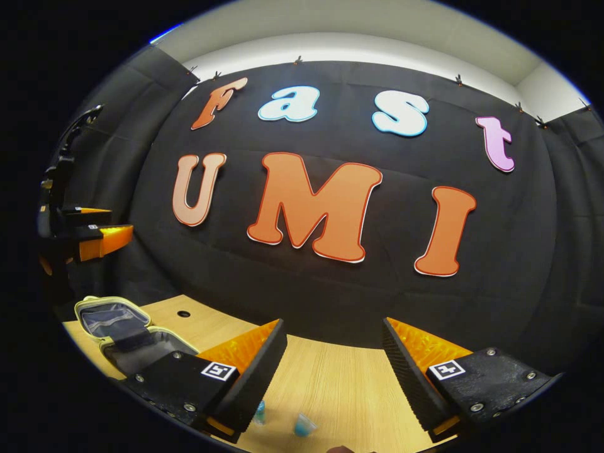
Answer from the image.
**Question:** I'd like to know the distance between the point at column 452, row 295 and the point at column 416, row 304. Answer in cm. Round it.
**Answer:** Approx. 13 centimetres

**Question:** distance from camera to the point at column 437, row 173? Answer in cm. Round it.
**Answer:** Approx. 47 centimetres

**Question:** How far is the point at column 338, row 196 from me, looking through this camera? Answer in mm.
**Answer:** Approx. 534 millimetres

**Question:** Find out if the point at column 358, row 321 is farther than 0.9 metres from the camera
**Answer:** No

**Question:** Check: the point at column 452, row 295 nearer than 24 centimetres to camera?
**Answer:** No

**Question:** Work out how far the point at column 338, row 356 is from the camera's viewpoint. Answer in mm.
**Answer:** Approx. 533 millimetres

